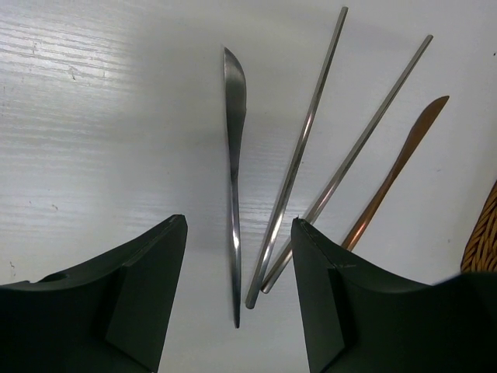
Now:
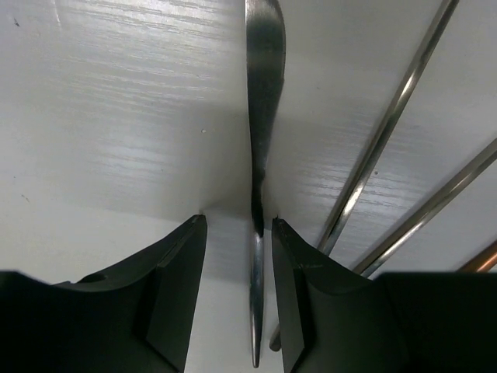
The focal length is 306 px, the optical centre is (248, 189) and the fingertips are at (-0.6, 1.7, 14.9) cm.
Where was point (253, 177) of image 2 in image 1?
[231, 174]
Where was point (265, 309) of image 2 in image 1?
[242, 276]
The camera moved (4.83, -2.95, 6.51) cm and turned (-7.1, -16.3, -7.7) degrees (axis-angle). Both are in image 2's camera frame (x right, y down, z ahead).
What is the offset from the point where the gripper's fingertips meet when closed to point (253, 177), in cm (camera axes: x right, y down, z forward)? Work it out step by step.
Same point in image 1: (231, 174)
Lens distortion: small
Corrected for the turn = (231, 174) rotated by (7.1, 16.3, 7.7) degrees = (325, 138)
Parallax in x = 325 - 253 = 72 px
Pixels from centre = 325 - 248 = 77 px
Depth = (focal length · move right - pixels from centre · move ahead) / parallax = (306 · 4.83 - 77 · 6.51) / 72 = (1477.98 - 501.27) / 72 = 976.71 / 72 = 13.6 cm
Right of the camera = (x - centre x) · depth / focal length = (253 - 248) · 13.6 / 306 = 0.2 cm
Down from the camera = (y - centre y) · depth / focal length = (177 - 189) · 13.6 / 306 = -0.5 cm
From the fingertips = (right, down, depth) - fingertips = (0.2, -0.5, 13.6) - (-0.6, 1.7, 14.9) = (0.8, -2.2, -1.3) cm
If I closed now, would that point be between the fingertips? no
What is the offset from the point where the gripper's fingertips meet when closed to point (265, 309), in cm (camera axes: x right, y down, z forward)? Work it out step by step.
Same point in image 1: (242, 276)
Lens distortion: small
Corrected for the turn = (242, 276) rotated by (7.1, 16.3, 7.7) degrees = (320, 242)
Parallax in y = 242 - 309 = -67 px
Pixels from centre = 242 - 189 = 53 px
Depth = (focal length · move down - pixels from centre · move ahead) / parallax = (306 · (-2.95) - 53 · 6.51) / (-67) = (-902.7 - 345.03) / (-67) = -1247.73 / (-67) = 18.6 cm
Right of the camera = (x - centre x) · depth / focal length = (265 - 248) · 18.6 / 306 = 1.0 cm
Down from the camera = (y - centre y) · depth / focal length = (309 - 189) · 18.6 / 306 = 7.3 cm
From the fingertips = (right, down, depth) - fingertips = (1.0, 7.3, 18.6) - (-0.6, 1.7, 14.9) = (1.6, 5.6, 3.7) cm
If I closed now, would that point be between the fingertips? no
